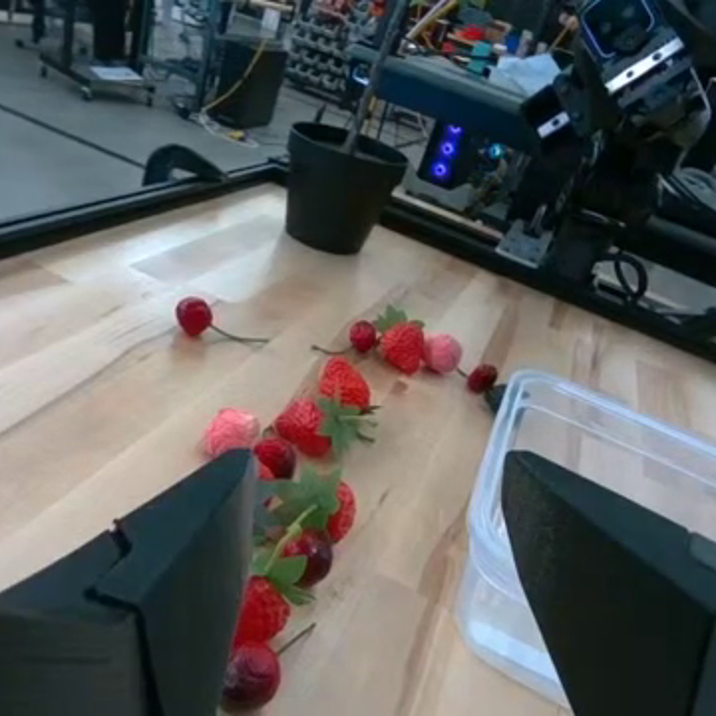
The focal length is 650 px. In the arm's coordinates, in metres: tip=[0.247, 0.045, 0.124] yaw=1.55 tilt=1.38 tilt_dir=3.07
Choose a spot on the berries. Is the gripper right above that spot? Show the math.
Berries: at (307, 430)
Where the gripper would land: below the picture
Error right in the picture: about 0.014 m
Error up in the picture: about 0.176 m
Picture right, in the arm's axes = (cos(yaw), sin(yaw)) = (cos(1.55), sin(1.55)) = (0.021, 1.000)
Picture up, in the arm's axes = (-sin(yaw), cos(yaw)) = (-1.000, 0.021)
Move = error right * picture right + error up * picture up = 0.014 * (0.021, 1.000) + 0.176 * (-1.000, 0.021) = (-0.176, 0.018) m
New position = tip + move = (0.247, 0.045) + (-0.176, 0.018) = (0.071, 0.063) m
Length of the move = sqrt((-0.176)^2 + 0.018^2) = 0.177 m
Lined up (within 0.02 m)? 0.177 >= 0.02, so no
